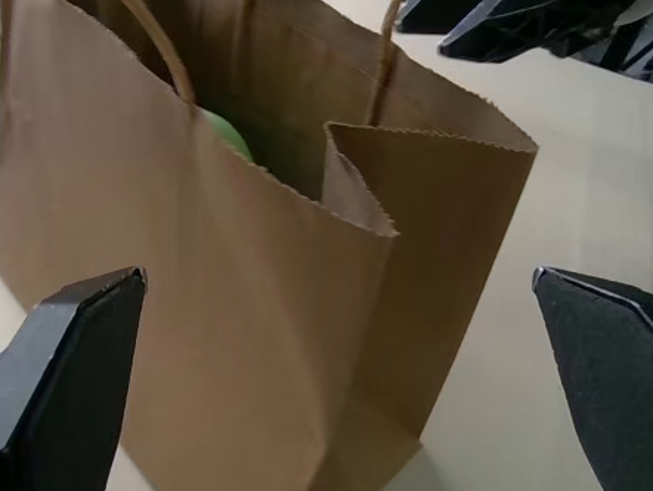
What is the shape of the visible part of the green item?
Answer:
Rounded and curved.
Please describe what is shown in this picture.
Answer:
A brown paper bag with twisted handles stands open on a pale surface, with a green item partly visible inside and dark gripper fingers at the edges of the view.
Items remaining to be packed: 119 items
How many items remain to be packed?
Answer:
There are 119 items remaining to be packed.
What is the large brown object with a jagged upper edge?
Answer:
It is a paper bag.
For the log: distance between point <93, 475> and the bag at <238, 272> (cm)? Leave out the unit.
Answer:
7.7
